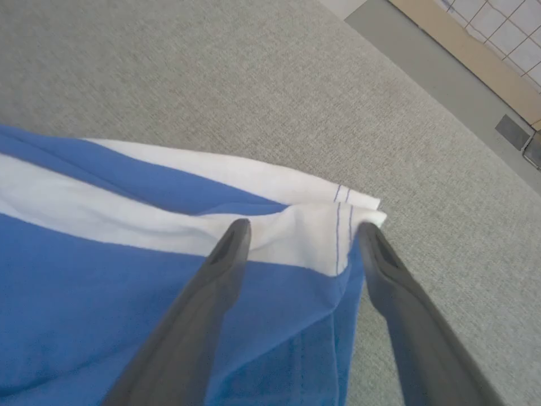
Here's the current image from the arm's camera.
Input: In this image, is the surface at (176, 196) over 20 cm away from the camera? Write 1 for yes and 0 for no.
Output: 0
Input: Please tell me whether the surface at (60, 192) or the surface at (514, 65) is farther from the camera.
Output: My answer is the surface at (514, 65).
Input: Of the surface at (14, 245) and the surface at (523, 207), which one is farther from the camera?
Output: That's the surface at (523, 207).
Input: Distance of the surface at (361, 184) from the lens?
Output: Roughly 14.3 cm from the viewpoint.
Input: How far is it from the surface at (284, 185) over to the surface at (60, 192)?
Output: Around 9.5 cm, point to point.
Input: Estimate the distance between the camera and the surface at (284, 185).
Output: It's roughly 13.1 cm from the lens.
